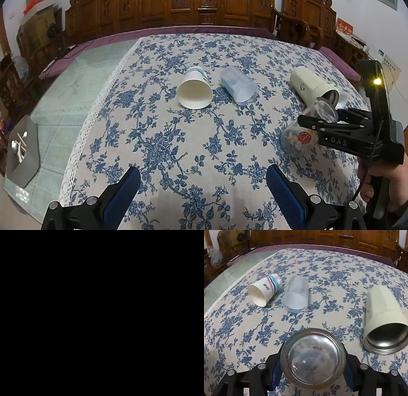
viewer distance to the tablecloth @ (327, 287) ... 12.3 inches
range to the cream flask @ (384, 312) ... 5.3 inches
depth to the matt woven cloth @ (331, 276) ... 13.9 inches
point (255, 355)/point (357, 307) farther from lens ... Point (357, 307)
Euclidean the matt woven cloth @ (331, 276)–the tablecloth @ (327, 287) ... 2.7 inches
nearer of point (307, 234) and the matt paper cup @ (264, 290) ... The matt paper cup @ (264, 290)
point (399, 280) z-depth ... 13.4 inches
